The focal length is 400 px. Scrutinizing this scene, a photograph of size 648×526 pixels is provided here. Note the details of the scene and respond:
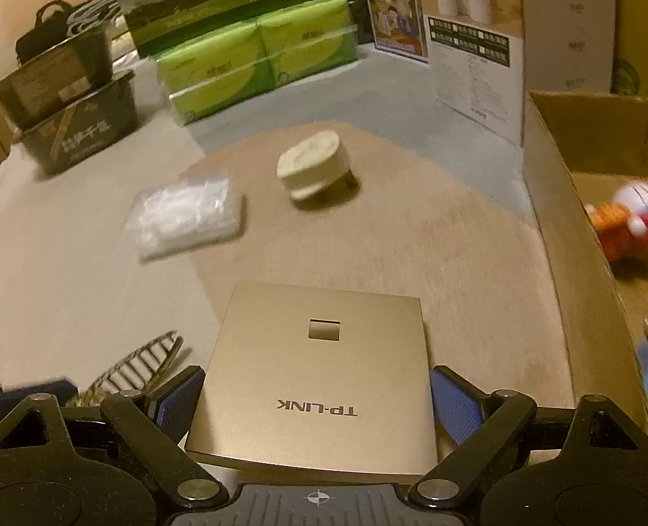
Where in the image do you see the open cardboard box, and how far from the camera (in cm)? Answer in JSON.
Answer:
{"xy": [553, 223], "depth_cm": 19.0}

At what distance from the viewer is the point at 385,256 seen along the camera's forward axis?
0.24m

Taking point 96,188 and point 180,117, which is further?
point 180,117

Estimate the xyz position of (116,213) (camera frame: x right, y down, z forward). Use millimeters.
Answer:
(-193, -47, 346)

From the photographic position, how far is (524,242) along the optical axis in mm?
221

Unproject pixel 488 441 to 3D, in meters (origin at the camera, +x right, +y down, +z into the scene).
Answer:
(0.032, 0.035, 0.070)

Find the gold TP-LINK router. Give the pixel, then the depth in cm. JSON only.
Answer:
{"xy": [318, 365], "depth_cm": 13.2}

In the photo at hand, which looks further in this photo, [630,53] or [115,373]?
[630,53]

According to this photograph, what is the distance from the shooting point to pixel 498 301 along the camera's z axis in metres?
0.20

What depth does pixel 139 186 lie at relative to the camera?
1.224 ft

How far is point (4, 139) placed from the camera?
122.5cm

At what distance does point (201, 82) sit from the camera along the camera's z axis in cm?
43.6

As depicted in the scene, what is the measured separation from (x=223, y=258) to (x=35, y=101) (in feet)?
1.34

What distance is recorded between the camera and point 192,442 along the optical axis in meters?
0.11

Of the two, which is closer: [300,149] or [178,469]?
[178,469]

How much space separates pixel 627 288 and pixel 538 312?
0.06 m

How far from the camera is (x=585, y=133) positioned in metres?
0.23

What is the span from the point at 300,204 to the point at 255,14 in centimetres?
35.0

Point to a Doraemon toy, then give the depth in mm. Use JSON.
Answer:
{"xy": [637, 217], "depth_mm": 160}

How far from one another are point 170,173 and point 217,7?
0.832ft
